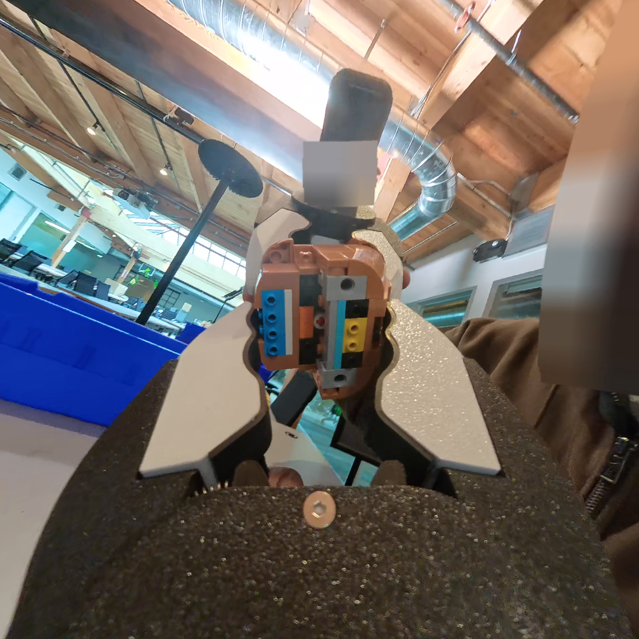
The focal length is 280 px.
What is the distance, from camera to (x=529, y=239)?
2.270m

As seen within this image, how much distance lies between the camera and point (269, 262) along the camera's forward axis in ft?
0.403

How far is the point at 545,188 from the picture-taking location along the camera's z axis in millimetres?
2292

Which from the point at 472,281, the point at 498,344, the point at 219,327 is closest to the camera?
the point at 219,327

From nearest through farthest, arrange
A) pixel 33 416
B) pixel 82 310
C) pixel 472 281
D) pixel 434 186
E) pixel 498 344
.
pixel 33 416, pixel 498 344, pixel 82 310, pixel 434 186, pixel 472 281

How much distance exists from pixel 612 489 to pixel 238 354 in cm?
29.8

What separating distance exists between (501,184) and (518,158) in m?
0.229

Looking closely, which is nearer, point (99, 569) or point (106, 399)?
point (99, 569)

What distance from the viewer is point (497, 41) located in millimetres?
1411

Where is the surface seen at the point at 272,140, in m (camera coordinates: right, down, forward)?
(-0.394, -1.487, 2.302)

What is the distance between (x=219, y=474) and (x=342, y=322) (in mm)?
71

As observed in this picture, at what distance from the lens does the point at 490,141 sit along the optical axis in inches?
92.82

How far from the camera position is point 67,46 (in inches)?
126.57

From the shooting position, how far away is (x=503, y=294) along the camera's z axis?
8.008 feet

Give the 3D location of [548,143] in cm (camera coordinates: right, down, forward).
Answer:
(182.3, -140.1, 219.3)

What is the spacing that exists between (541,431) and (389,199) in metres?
2.247

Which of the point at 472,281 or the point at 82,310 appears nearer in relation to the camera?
the point at 82,310

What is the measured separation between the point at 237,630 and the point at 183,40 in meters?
3.240

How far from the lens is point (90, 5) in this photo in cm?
210.5

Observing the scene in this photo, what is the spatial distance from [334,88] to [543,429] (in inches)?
13.83

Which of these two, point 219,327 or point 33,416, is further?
point 33,416

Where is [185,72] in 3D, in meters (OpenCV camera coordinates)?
(-1.064, -1.964, 2.215)

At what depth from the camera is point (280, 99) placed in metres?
2.132
